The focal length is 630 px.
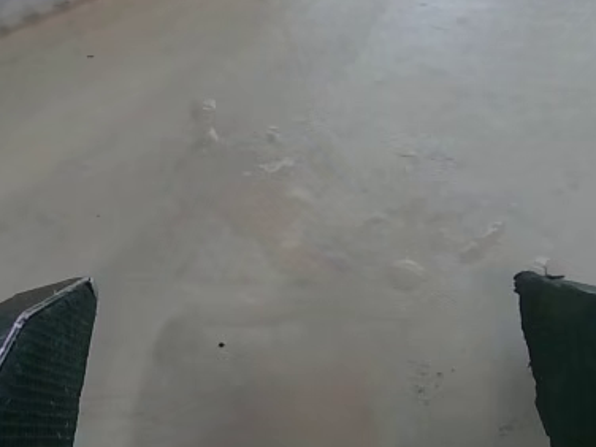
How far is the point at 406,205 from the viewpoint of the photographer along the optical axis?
124 millimetres

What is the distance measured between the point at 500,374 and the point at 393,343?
0.70 inches

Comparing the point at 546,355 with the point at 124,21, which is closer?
the point at 546,355

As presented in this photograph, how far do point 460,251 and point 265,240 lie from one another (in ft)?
0.12

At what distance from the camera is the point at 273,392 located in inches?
4.15

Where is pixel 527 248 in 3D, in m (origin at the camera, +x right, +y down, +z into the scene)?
(0.041, 0.005, 0.117)

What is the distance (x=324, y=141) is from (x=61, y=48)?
2.86 inches

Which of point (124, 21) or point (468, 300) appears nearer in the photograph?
point (468, 300)

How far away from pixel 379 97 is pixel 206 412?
7.7 cm

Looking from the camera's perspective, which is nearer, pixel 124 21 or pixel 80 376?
pixel 80 376

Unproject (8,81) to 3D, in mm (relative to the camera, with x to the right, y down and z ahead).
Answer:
(-71, -35, 150)

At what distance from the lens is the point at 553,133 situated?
13.1cm

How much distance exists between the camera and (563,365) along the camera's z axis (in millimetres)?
85

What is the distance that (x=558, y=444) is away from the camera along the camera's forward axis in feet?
0.28

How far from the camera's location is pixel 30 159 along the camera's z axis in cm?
13.7

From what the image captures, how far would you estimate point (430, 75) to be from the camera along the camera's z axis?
0.14 meters

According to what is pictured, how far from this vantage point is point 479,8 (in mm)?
152

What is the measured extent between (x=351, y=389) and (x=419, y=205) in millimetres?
40

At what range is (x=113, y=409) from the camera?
0.344 feet

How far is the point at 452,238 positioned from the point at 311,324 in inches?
1.24

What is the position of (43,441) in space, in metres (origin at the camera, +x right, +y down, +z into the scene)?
(-0.031, 0.027, 0.073)
